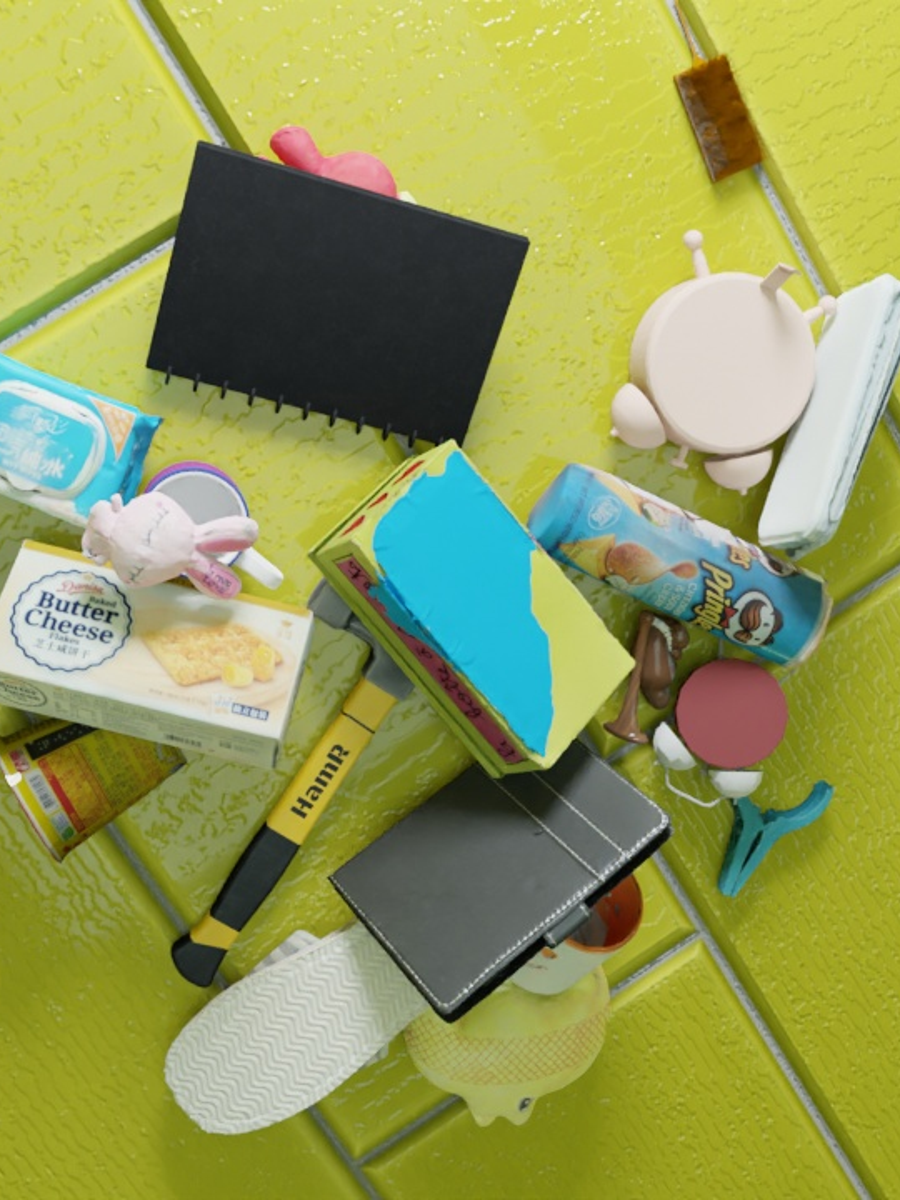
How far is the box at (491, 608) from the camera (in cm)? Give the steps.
Endpoints: (372, 490), (578, 738)
Actual span ≈ 23.0 cm
Span in the image = √((578 - 372)² + (738 - 490)²) = 322 px
Focal length ≈ 1530 px
Distance from the camera = focal length × actual span / span in the image = 1530 × 23.0 / 322 = 109.3 cm
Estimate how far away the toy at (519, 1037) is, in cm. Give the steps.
Endpoints: (409, 1057), (608, 988)
Actual span ≈ 16.3 cm
Span in the image = √((608 - 409)² + (1057 - 988)²) = 211 px
Distance from the camera = focal length × actual span / span in the image = 1530 × 16.3 / 211 = 118.2 cm
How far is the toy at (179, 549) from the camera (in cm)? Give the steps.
Endpoints: (81, 540), (240, 583)
Actual span ≈ 10.8 cm
Span in the image = √((240 - 81)² + (583 - 540)²) = 165 px
Distance from the camera = focal length × actual span / span in the image = 1530 × 10.8 / 165 = 100.1 cm
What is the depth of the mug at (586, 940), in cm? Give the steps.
Endpoints: (524, 991), (641, 889)
Actual span ≈ 11.5 cm
Span in the image = √((641 - 524)² + (991 - 889)²) = 155 px
Distance from the camera = focal length × actual span / span in the image = 1530 × 11.5 / 155 = 113.5 cm
